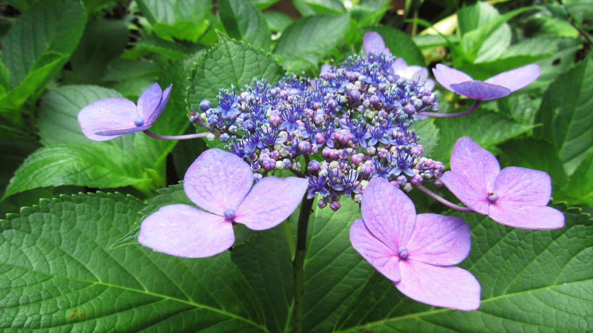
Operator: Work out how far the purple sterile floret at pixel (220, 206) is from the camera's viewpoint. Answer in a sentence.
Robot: From the viewpoint of this photo, the purple sterile floret at pixel (220, 206) is 14.8 cm away.
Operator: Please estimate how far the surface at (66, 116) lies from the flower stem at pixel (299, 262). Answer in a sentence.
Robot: Between the surface at (66, 116) and the flower stem at pixel (299, 262), the distance is 11.7 cm.
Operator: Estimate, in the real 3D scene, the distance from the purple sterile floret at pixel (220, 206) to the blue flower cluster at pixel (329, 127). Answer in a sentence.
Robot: The segment joining the purple sterile floret at pixel (220, 206) and the blue flower cluster at pixel (329, 127) has a length of 3.7 cm.
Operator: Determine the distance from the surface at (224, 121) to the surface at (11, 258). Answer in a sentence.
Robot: The surface at (224, 121) and the surface at (11, 258) are 6.9 cm apart.
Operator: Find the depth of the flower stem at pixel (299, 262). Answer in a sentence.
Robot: In this image, the depth of the flower stem at pixel (299, 262) is roughly 18.0 cm.
